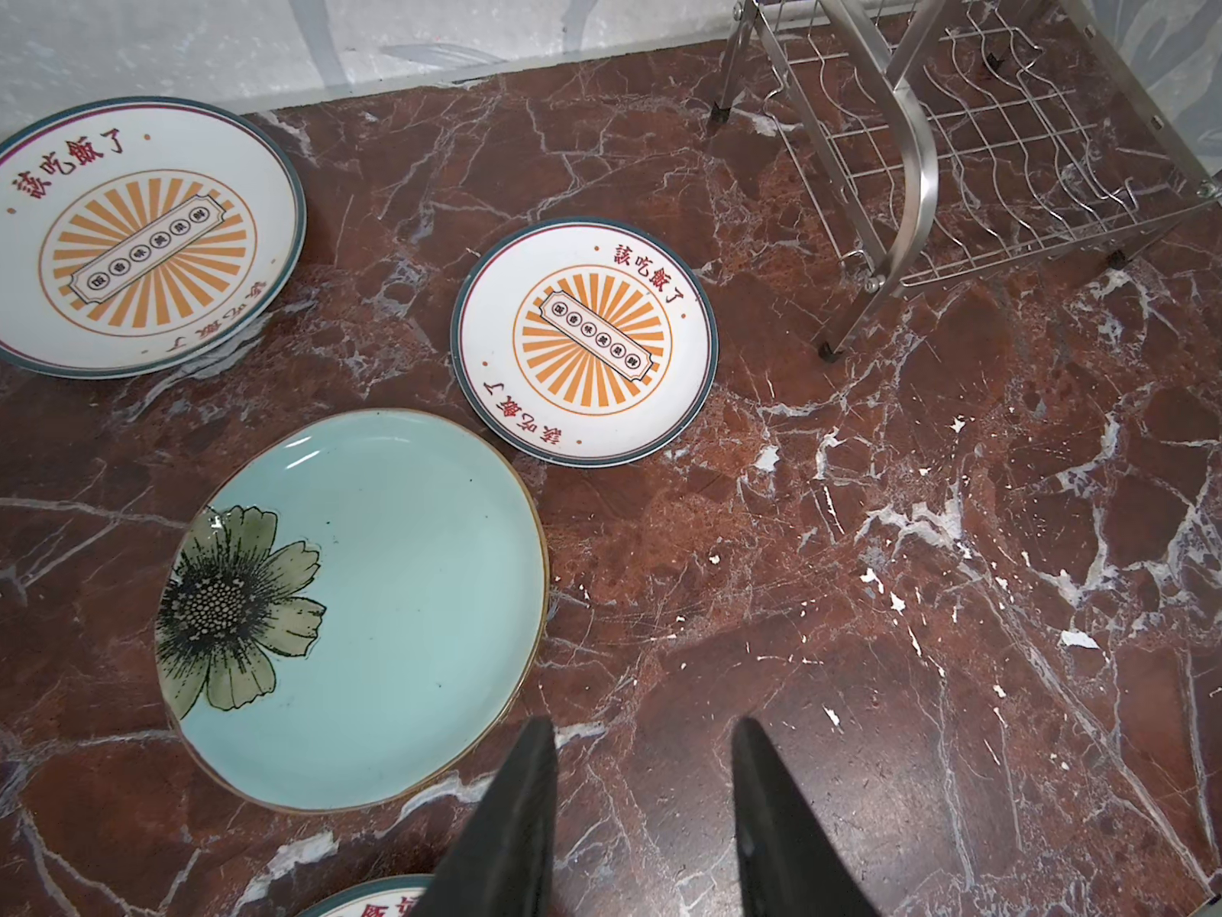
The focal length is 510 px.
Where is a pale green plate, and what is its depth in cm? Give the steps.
Position in the image: (366, 604)
Edge pixels: (248, 463), (456, 759)
Span in pixels = sqrt((456 - 248)**2 + (759 - 463)**2) = 362 px
Physical span ~ 19.4 cm
Distance = focal length * physical span / span in pixels = 510 * 19.4 / 362 = 27.3 cm
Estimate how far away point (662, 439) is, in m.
0.338
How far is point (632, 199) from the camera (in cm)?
41.6
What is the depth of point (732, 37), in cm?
40.1
